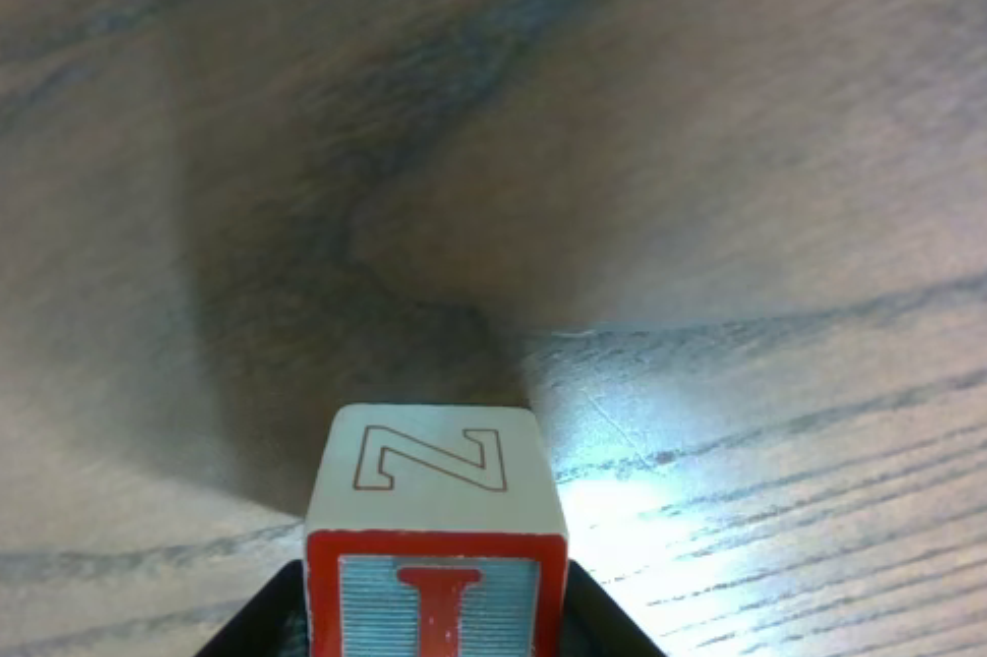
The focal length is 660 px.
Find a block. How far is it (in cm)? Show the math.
Position in the image: (436, 523)
Opposite edges: (306, 562), (566, 562)
Size in pixels = 566 - 306 = 260 px
True size ≈ 3.0 cm
Distance from the camera = focal length * true size / size in pixels = 660 * 3.0 / 260 = 7.6 cm
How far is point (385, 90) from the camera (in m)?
0.082
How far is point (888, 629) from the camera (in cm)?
11.6
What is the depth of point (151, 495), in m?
0.105
